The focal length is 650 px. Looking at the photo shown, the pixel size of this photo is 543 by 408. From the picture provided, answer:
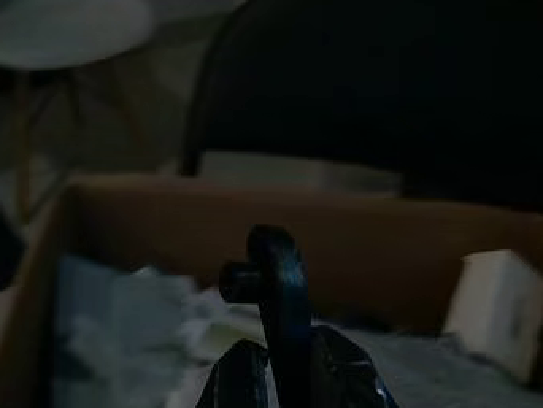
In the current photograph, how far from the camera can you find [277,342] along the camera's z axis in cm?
10.1

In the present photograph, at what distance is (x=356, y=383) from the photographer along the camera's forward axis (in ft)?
0.28

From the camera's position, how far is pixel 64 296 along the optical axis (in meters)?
0.53

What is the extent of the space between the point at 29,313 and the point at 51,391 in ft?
0.21

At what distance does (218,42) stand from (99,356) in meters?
0.34

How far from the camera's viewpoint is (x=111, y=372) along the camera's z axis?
0.50 m

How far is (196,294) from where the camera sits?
0.60 metres

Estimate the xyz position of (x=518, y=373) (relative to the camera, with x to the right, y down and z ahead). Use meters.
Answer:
(0.217, 0.149, 0.568)

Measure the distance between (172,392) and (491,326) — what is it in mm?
281

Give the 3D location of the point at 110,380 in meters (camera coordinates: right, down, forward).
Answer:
(-0.125, 0.137, 0.491)

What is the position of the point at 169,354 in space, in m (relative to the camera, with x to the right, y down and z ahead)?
(-0.085, 0.125, 0.529)

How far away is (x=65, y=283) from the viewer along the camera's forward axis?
1.747 ft

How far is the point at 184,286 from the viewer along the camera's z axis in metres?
0.60

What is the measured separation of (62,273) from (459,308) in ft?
1.17

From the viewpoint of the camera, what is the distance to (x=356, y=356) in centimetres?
9.3

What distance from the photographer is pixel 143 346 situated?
1.745 feet
